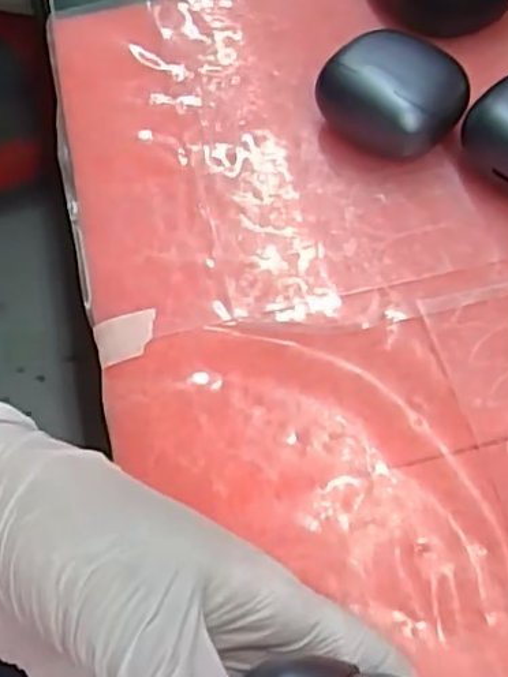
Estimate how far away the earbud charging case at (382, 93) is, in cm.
31.4
